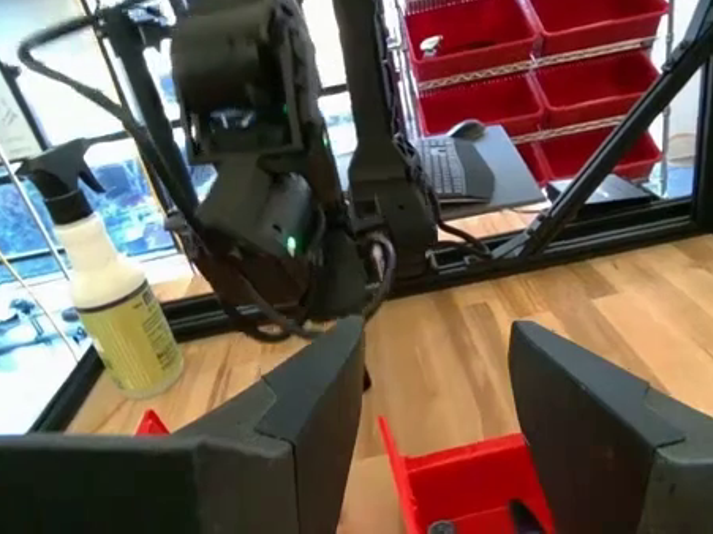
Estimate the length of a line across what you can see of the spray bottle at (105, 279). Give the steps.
Physical size ≈ 25.1 cm
Opposite edges: (50, 149), (155, 394)
Size in pixels = √((155 − 50)² + (394 − 149)²) = 267 px
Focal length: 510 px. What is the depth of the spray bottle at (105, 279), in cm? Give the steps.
Distance from the camera = focal length × physical size / size in pixels = 510 × 25.1 / 267 = 47.9 cm
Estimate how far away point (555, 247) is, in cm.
61.1
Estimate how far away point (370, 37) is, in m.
0.445
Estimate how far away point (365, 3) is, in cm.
43.0
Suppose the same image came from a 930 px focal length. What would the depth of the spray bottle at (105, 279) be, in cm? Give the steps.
Distance from the camera = focal length × physical size / size in pixels = 930 × 25.1 / 267 = 87.4 cm
